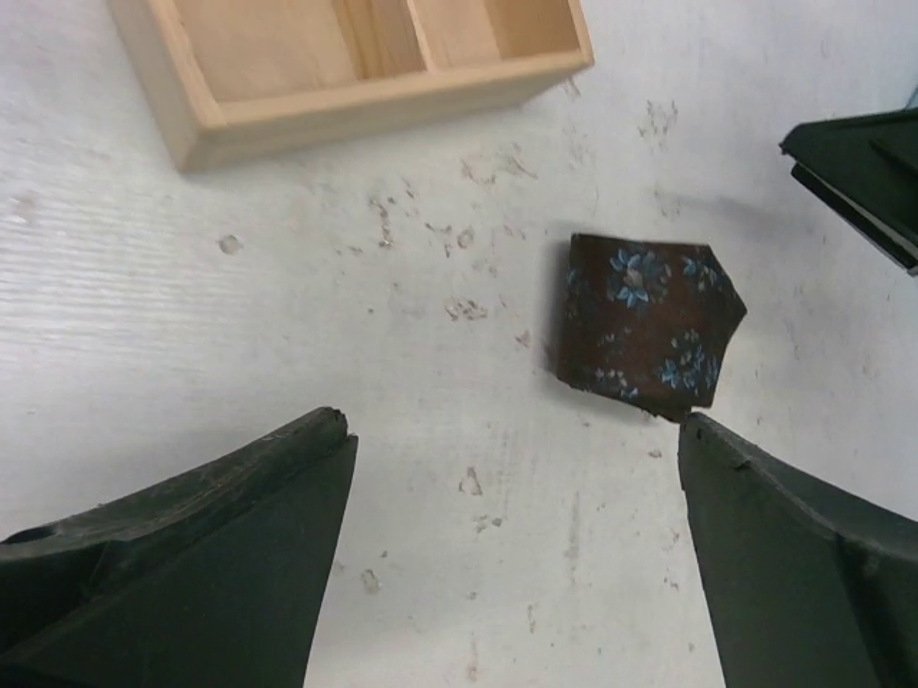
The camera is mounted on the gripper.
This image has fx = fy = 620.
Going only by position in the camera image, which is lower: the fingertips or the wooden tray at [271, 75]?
The fingertips are lower in the camera image.
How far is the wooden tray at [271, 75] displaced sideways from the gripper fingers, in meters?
Roughly 0.095 meters to the left.
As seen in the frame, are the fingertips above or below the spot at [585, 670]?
The fingertips appear above the spot at [585, 670] in the frame.
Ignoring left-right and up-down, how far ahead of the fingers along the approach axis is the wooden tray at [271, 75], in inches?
5.7 inches or so.
